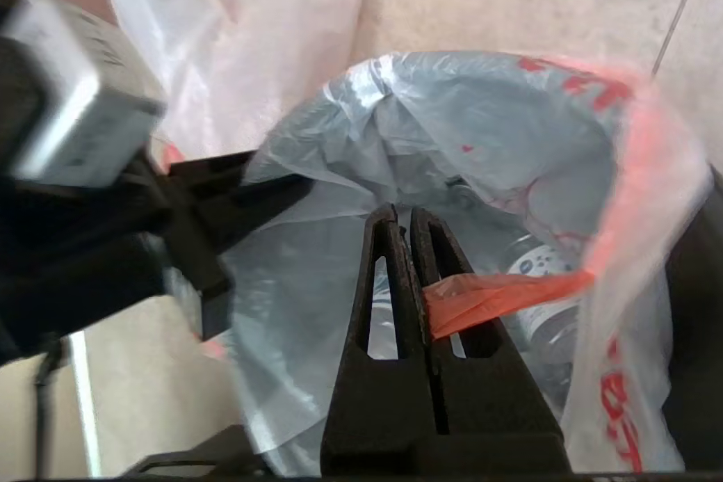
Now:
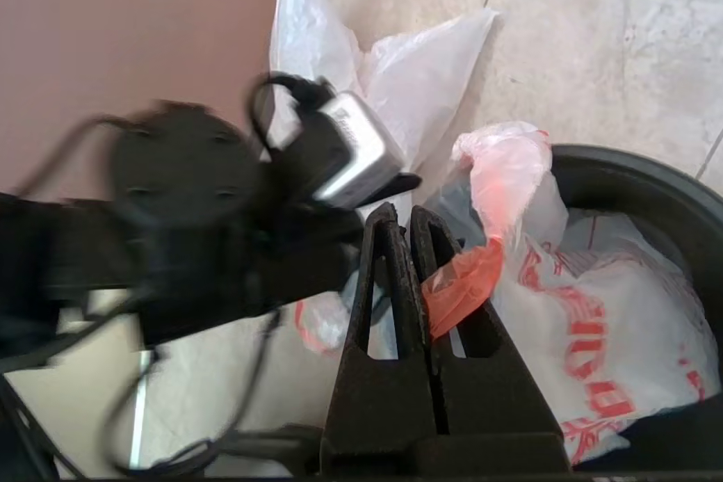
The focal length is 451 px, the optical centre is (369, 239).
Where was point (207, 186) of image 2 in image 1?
out of view
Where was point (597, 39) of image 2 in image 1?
out of view
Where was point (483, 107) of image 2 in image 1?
[385, 27]
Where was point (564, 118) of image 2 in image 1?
[482, 27]
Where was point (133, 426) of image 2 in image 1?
[86, 439]
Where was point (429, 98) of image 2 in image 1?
[307, 24]
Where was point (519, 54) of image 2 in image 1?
out of view
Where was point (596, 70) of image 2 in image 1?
out of view
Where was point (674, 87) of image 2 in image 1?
out of view
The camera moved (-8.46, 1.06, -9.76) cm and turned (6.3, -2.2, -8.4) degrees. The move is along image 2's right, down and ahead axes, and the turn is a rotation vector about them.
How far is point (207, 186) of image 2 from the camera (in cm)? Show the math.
Match in image 1: out of view, so can't triangulate
Depth: about 19.1 cm
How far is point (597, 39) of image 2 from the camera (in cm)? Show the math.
Match in image 1: out of view, so can't triangulate
Depth: about 50.4 cm
